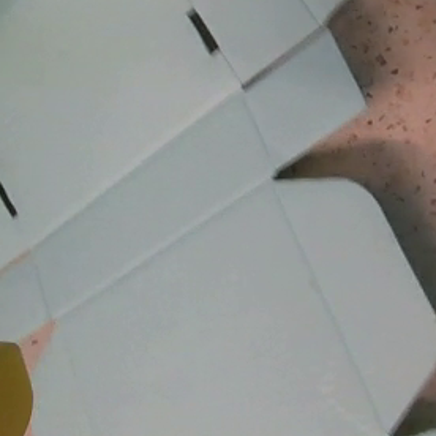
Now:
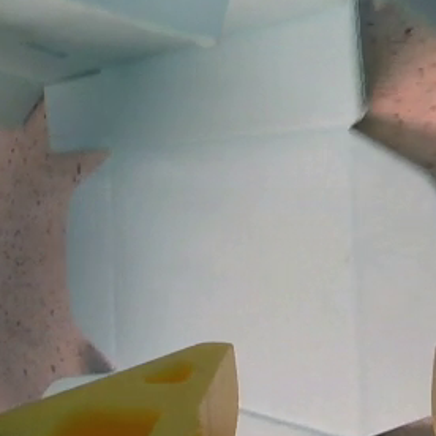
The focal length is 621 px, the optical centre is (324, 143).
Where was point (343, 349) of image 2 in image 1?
[232, 269]
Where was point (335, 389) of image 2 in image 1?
[225, 303]
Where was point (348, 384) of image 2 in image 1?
[235, 298]
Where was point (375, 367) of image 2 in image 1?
[258, 280]
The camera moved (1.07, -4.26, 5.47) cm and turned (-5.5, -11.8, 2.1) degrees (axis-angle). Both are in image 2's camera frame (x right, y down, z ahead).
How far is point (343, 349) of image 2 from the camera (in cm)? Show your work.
Match in image 1: (232, 269)
Lens distortion: small
With the camera's turn undone = (232, 269) rotated by (5.5, 11.8, -2.1) degrees = (365, 208)
Shift in y = 208 - 349 = -141 px
Pixels from centre = 208 - 143 = 65 px
Depth = (focal length * move down - pixels from centre * move ahead) / shift = (621 * (-4.26) - 65 * 5.47) / (-141) = (-2645.46 - 355.55) / (-141) = -3001.01 / (-141) = 21.3 cm
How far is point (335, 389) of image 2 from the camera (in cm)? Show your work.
Match in image 1: (225, 303)
Lens distortion: small
With the camera's turn undone = (225, 303) rotated by (5.5, 11.8, -2.1) degrees = (359, 240)
Shift in y = 240 - 389 = -149 px
Pixels from centre = 240 - 143 = 97 px
Depth = (focal length * move down - pixels from centre * move ahead) / shift = (621 * (-4.26) - 97 * 5.47) / (-149) = (-2645.46 - 530.59) / (-149) = -3176.05 / (-149) = 21.3 cm
